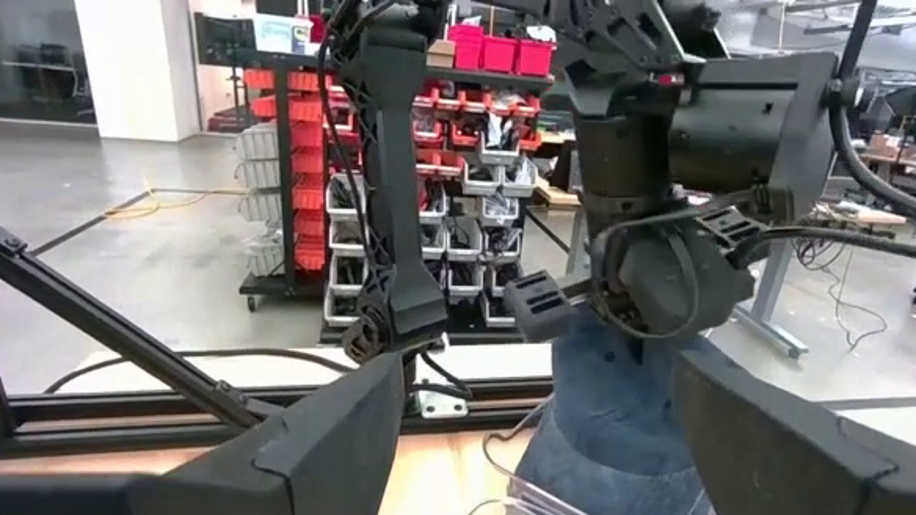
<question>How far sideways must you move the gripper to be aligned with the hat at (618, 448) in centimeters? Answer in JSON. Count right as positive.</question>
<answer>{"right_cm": 8.7}</answer>
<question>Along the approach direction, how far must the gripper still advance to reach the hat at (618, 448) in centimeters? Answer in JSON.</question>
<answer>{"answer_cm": 20.9}</answer>
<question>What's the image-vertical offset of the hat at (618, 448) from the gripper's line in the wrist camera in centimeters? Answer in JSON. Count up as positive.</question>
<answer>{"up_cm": -18.6}</answer>
